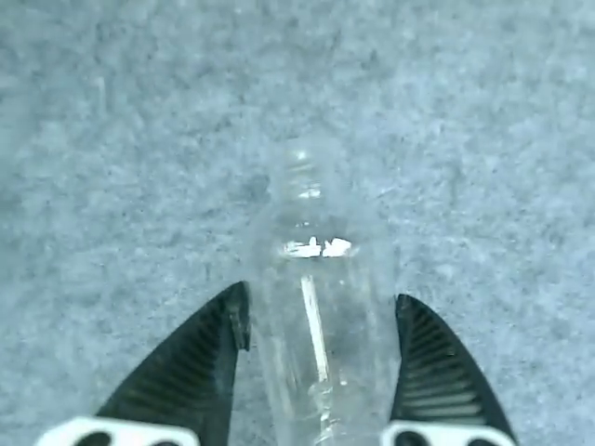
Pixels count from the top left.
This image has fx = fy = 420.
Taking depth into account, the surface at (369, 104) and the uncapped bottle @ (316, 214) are 3.7 cm apart.
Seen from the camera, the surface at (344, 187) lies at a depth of 13.0 cm.
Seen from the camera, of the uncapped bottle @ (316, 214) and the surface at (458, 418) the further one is the uncapped bottle @ (316, 214).
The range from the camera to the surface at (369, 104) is 12.7 cm.
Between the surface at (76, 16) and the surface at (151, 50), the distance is 2.3 cm.
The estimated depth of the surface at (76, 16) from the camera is 12.1 cm.
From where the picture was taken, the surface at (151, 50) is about 12.3 cm away.
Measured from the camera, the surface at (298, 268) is 13.2 cm away.
